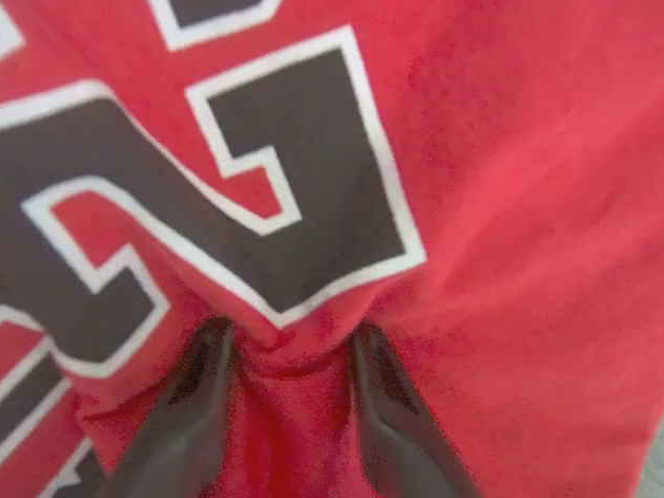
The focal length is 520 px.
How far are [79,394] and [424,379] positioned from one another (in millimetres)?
66

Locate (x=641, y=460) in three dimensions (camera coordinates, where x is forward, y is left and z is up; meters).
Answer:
(0.116, -0.066, -0.046)

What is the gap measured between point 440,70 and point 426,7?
11mm

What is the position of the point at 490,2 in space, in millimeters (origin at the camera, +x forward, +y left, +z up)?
(101, -28, 44)

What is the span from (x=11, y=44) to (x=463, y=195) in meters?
0.08

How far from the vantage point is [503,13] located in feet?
0.33

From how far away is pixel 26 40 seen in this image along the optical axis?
0.08 metres

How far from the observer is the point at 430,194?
99 mm

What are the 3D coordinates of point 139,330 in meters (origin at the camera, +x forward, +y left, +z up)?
(0.088, 0.034, -0.014)

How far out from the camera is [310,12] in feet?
0.30

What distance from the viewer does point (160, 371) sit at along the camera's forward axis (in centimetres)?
9.0

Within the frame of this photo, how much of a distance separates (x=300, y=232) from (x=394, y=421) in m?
0.04

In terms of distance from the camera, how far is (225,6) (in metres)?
0.09

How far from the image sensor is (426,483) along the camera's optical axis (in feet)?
0.23

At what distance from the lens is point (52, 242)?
0.264 feet

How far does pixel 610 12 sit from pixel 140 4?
0.282 feet

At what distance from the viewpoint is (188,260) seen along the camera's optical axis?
0.09 m

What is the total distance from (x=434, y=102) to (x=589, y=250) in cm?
4.4

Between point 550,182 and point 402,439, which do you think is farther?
point 550,182

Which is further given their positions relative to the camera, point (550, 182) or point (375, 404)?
point (550, 182)
